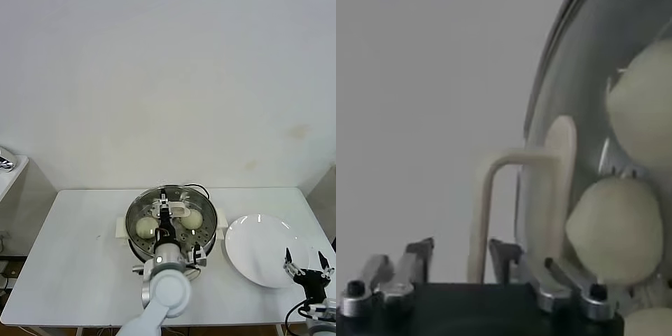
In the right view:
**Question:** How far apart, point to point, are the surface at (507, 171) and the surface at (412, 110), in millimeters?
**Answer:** approx 159 millimeters

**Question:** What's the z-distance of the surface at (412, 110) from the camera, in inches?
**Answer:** It's 18.8 inches away.

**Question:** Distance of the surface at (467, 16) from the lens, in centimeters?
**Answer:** Estimated at 47.2 centimeters.

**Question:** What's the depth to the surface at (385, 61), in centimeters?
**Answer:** Approximately 45.7 centimeters.

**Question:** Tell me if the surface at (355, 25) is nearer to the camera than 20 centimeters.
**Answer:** No.

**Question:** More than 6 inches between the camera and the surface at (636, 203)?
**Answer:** Yes.

